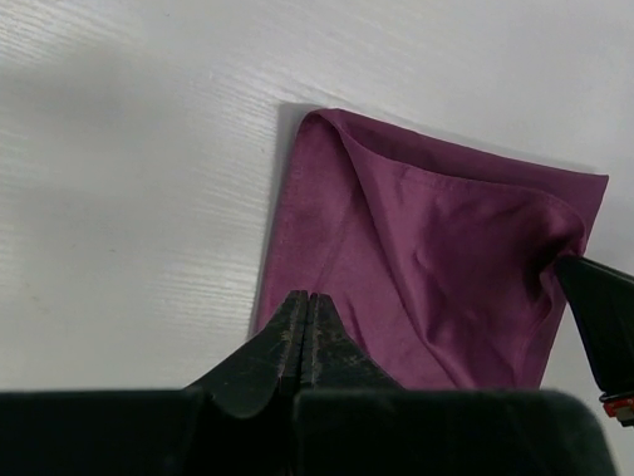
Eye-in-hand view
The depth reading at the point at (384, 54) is 26.0 centimetres.
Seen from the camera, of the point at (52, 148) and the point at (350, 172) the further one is the point at (350, 172).
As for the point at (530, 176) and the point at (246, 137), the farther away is the point at (530, 176).
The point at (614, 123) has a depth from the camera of 35.0 centimetres.
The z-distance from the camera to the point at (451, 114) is 28.9 centimetres.
